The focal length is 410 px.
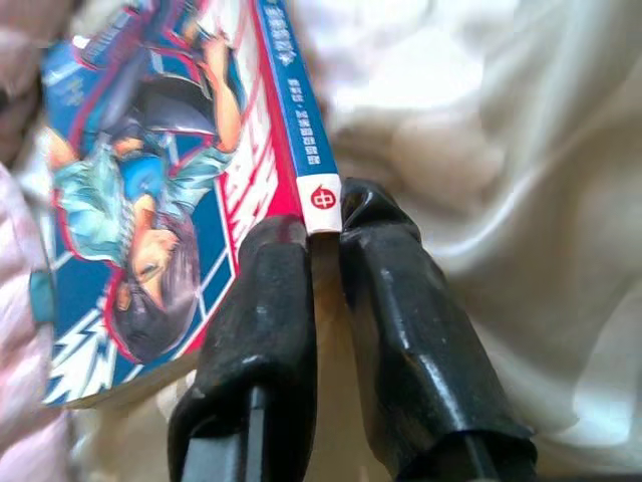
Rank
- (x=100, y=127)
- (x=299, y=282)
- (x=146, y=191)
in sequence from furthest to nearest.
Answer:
(x=100, y=127) → (x=146, y=191) → (x=299, y=282)

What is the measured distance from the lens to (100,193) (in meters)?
0.195

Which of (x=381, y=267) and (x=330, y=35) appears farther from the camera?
(x=330, y=35)

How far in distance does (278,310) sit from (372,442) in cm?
3.1

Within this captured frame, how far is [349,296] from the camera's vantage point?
0.080 metres

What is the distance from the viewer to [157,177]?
0.575 feet

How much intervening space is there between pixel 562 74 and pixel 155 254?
0.495 ft

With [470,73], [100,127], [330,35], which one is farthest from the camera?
[100,127]

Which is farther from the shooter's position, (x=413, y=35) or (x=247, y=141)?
(x=247, y=141)

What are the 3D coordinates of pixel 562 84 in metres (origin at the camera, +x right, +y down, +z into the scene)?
(0.058, -0.036, 0.093)

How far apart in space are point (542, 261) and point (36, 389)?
0.678 feet

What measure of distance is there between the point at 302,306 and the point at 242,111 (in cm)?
11.6

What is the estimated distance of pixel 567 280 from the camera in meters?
0.087

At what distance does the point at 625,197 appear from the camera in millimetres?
84

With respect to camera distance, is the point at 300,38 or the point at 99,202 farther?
the point at 99,202

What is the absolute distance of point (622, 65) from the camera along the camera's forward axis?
0.287 ft

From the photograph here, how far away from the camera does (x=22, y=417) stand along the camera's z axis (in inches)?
6.85

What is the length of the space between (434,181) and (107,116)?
0.179 metres

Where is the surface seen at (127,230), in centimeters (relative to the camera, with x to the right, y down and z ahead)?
(-8.4, -0.3, 17.9)

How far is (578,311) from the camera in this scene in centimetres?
8.7

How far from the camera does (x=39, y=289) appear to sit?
202 millimetres

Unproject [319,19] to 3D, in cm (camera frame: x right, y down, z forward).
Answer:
(0.1, -7.9, 14.5)

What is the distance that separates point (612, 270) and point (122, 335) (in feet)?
0.557
